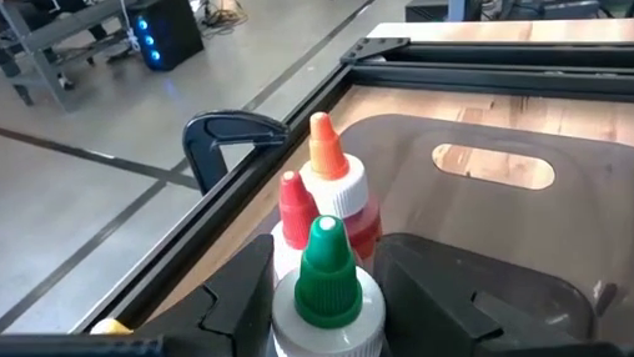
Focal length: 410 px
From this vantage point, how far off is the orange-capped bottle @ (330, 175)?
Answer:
15.6 centimetres.
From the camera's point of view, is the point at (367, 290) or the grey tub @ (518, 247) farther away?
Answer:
The grey tub @ (518, 247).
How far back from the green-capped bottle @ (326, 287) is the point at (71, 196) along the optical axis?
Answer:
185.4 centimetres.
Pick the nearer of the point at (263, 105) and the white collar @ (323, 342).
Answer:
The white collar @ (323, 342).
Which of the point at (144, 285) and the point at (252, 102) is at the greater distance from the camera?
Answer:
The point at (252, 102).
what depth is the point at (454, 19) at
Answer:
136.3 centimetres.
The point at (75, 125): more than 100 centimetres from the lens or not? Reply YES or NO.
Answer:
YES.
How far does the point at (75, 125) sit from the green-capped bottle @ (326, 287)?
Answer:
302.5 centimetres.
